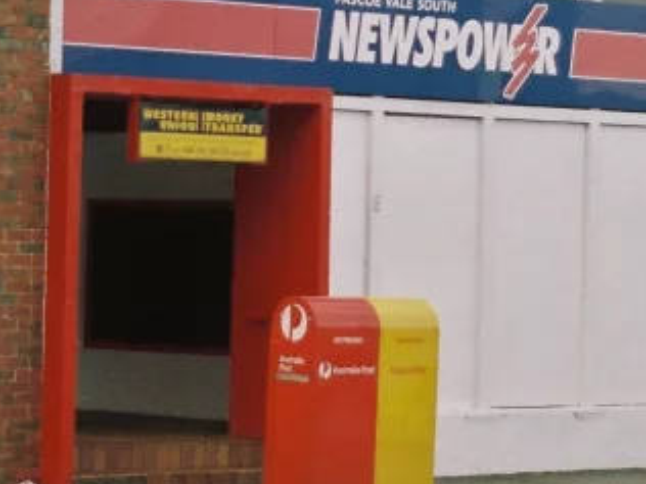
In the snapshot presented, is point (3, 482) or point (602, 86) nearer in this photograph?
point (3, 482)

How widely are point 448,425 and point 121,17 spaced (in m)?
4.78

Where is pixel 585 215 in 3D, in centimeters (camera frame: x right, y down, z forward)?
(227, -23, 2283)

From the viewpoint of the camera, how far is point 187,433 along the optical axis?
20567 millimetres

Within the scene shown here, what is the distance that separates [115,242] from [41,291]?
14.7 ft

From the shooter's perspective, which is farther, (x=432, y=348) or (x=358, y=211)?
(x=358, y=211)

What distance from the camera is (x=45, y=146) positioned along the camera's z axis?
60.8 ft

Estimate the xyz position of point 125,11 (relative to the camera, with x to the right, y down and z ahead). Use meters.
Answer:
(-1.44, -1.69, 18.90)

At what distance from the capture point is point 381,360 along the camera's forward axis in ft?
55.4

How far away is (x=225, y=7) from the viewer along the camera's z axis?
19600mm

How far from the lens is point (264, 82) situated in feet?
65.3

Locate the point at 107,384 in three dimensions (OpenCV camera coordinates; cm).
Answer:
(-192, 128, 2309)

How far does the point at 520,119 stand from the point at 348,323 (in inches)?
230

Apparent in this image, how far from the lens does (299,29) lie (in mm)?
20186

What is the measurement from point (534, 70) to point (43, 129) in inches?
211

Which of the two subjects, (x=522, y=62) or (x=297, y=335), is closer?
(x=297, y=335)

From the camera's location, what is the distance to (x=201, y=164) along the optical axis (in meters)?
22.4

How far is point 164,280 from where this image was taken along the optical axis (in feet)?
74.4

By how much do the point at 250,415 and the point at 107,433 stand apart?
1.15 meters

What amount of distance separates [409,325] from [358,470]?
101cm

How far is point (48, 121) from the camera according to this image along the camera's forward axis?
18.5 metres
